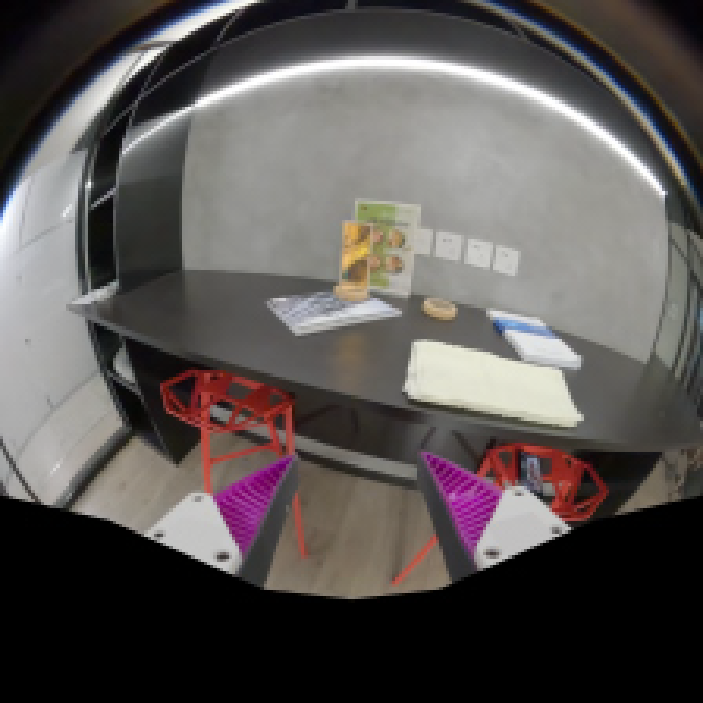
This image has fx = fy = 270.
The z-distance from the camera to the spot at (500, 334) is 27 inches.
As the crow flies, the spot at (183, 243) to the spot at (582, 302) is 69 inches.
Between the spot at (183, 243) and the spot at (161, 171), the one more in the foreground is the spot at (161, 171).
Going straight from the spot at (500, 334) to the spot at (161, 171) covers 59 inches.
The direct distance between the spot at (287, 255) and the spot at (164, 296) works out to 19 inches.
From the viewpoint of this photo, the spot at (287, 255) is 39 inches away.
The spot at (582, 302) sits 28 inches from the camera.
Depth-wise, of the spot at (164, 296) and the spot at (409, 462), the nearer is the spot at (164, 296).
